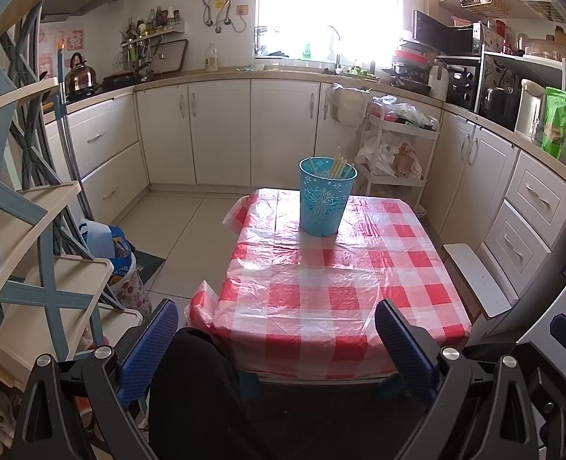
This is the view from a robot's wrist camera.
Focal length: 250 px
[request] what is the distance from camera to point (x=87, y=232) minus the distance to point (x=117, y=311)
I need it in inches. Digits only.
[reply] 6.2
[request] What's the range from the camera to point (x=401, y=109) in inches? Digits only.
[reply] 36.9
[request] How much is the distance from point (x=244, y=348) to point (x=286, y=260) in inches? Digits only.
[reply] 8.3
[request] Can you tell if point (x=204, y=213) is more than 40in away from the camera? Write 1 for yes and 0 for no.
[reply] 1
